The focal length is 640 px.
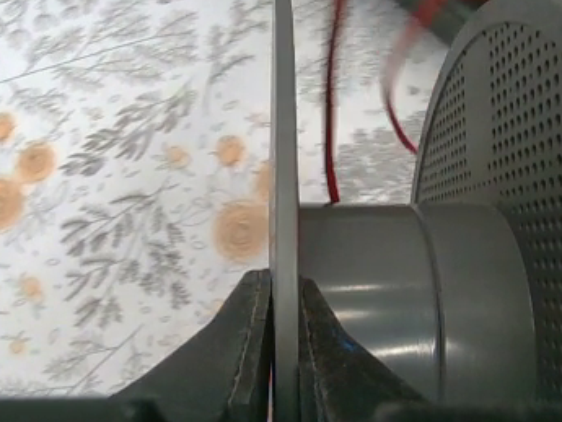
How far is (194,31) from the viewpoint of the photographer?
1.466ft

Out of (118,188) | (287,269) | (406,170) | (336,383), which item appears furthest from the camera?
(118,188)

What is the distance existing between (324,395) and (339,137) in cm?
35.0

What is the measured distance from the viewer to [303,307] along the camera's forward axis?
0.387 ft

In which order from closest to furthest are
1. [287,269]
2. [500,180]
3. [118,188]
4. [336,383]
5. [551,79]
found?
[336,383] → [287,269] → [551,79] → [500,180] → [118,188]

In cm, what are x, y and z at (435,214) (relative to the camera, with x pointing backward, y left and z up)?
(-17.6, -4.3, -0.1)

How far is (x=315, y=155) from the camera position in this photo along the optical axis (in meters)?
0.42

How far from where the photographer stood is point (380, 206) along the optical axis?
182 millimetres

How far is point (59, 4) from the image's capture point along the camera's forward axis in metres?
0.47

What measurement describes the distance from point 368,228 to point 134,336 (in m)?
0.30

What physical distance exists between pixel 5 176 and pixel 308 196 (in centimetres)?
22.1

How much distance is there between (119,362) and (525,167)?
1.115ft

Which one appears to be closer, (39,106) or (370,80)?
(370,80)

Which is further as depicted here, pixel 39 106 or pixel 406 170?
pixel 39 106

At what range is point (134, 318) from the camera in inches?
17.05

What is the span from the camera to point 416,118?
41.3 centimetres

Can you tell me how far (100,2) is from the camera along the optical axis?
1.519ft

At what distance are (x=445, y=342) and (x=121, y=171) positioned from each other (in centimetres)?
33.3

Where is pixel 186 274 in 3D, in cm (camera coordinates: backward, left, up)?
(-43.0, 6.3, -4.3)

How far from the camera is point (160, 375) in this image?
87 millimetres

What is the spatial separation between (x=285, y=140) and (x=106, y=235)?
346 mm

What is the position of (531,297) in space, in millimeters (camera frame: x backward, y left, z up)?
(-156, -62, -21)

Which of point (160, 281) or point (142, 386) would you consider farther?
point (160, 281)
